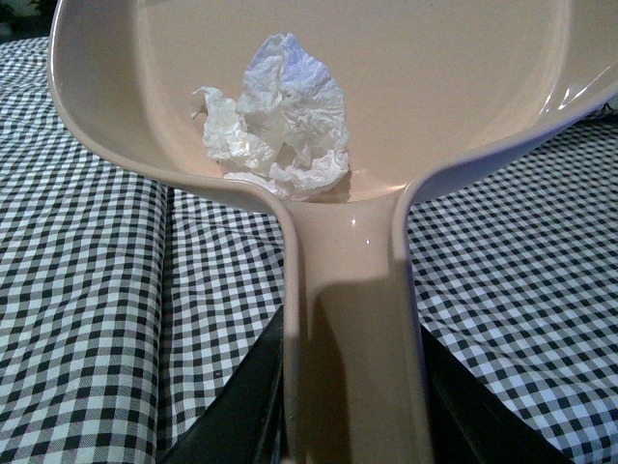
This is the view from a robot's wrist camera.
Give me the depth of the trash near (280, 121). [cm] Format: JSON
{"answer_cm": 15.3}
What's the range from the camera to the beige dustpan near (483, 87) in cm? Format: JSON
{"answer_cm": 16.5}
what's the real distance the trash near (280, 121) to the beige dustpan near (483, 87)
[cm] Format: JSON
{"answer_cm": 8.9}
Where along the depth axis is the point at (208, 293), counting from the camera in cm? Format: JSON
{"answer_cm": 50.8}
